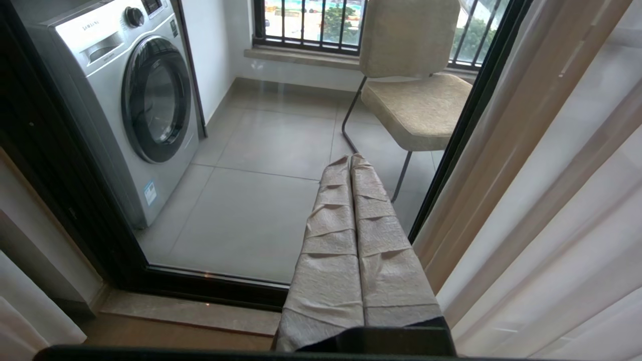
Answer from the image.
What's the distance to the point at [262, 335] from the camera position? Somewhere near 107 cm.
